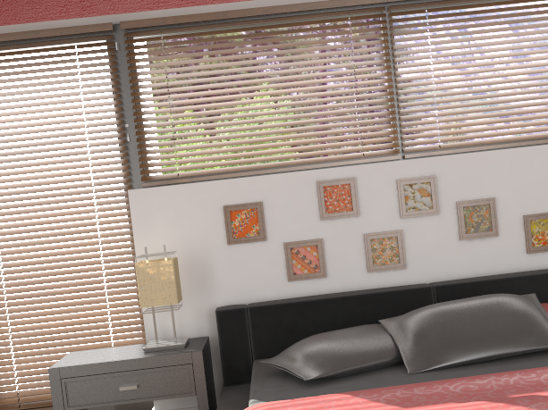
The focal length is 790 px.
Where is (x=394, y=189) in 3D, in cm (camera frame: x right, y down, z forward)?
(62, -8, 404)

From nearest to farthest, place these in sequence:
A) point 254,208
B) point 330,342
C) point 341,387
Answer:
point 341,387 < point 330,342 < point 254,208

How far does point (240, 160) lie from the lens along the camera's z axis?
4.32 metres

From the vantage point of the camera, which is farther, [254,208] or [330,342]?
[254,208]

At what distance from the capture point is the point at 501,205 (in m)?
4.04

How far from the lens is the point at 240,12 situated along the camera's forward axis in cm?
429

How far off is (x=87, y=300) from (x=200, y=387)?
104 centimetres

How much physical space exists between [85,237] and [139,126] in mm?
666

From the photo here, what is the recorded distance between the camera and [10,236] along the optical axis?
4.36 metres

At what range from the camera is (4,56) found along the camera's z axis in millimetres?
4364

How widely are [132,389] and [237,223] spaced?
0.98m

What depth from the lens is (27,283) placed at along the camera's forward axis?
4.30 m

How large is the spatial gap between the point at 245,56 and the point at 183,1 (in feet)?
1.42

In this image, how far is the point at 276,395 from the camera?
3.07 meters

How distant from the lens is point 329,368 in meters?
3.18

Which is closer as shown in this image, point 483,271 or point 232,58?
point 483,271

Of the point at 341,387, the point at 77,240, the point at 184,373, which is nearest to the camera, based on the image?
the point at 341,387

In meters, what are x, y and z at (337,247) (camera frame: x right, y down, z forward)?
(0.32, 0.22, 4.04)

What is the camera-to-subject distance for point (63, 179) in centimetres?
432

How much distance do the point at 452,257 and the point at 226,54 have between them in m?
1.63

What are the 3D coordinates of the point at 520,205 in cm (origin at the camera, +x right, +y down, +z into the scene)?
(127, 0, 404)

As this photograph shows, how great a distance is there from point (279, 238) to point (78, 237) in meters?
1.12

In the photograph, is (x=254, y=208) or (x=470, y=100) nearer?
(x=254, y=208)
